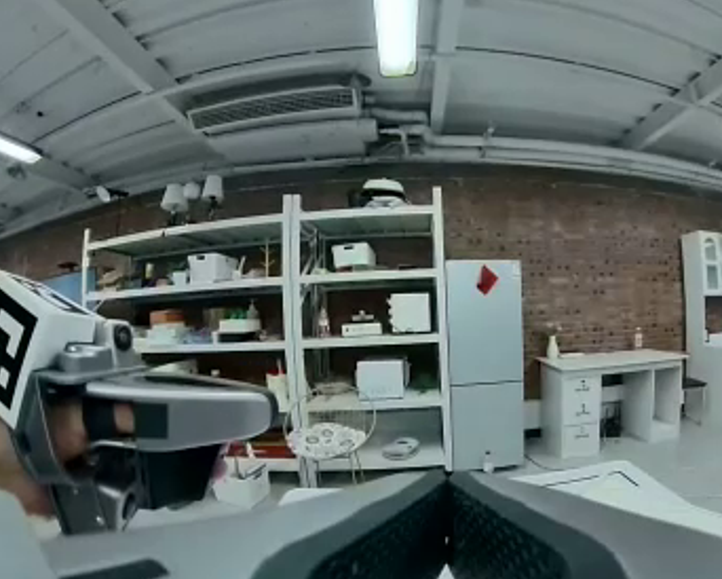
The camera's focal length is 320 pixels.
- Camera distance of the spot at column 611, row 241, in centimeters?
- 240.4 cm
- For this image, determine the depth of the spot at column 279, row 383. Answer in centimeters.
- 221.7 cm
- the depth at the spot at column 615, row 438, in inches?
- 77.1 in
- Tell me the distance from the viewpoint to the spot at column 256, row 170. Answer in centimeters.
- 289.4 cm
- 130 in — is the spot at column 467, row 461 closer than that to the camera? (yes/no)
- yes
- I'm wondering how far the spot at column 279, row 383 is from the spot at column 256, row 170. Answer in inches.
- 73.6 in
